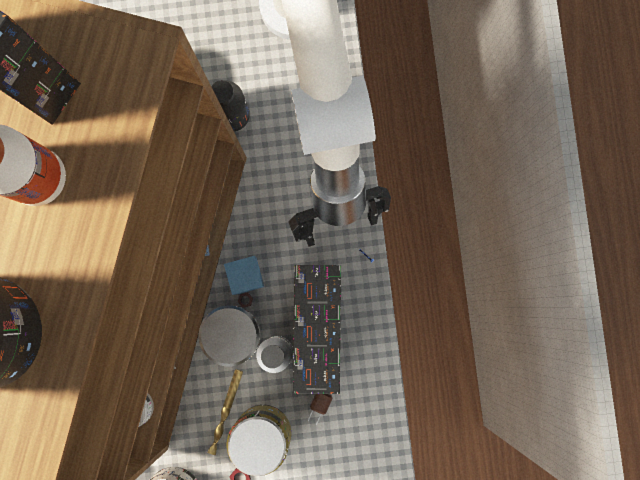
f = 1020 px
[request] Can you tell how far the block at (244, 275) is from the camera?
A) 2.13 metres B) 1.41 metres
[reply] B) 1.41 metres
[request] I want to know how far pixel (223, 203) is from the camera.
A) 1.46 metres B) 2.59 metres C) 4.61 metres D) 8.20 metres
[reply] A) 1.46 metres
[request] How far are the bottle at (232, 103) and the block at (244, 275) from each other?
A) 1.43 metres B) 0.24 metres C) 0.79 metres D) 0.43 metres
[reply] B) 0.24 metres
[request] Not the pixel distance, the real one: how far is pixel (223, 203) from the can at (229, 335)?
A) 0.05 metres B) 0.02 metres C) 0.19 metres D) 0.09 metres
[reply] C) 0.19 metres
[request] What distance separates the bottle at (232, 103) from the camera?
A) 1.34 metres B) 3.09 metres C) 2.04 metres D) 4.69 metres
[reply] A) 1.34 metres
[request] Which of pixel (84, 25) and pixel (181, 360) is at the greater distance from the camera?
A) pixel (181, 360) B) pixel (84, 25)
[reply] A) pixel (181, 360)
